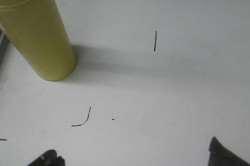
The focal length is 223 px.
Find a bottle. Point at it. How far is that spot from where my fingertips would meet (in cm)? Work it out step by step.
Where the fingertips would meet: pixel (136, 164), depth ≈ 11.7 cm
Bottle: pixel (39, 38), depth ≈ 23.8 cm
Forward = object depth − fingertip depth = 23.8 − 11.7 = 12.1 cm
Right of the fingertips ≈ -10.0 cm
Down from the fingertips ≈ -10.1 cm
Distance = √(forward² + right² + down²) = √(12.1² + (-10.0)² + (-10.1)²) = 18.7 cm
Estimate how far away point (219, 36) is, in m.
0.368
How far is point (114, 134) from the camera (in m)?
0.303
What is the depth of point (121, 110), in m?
0.316
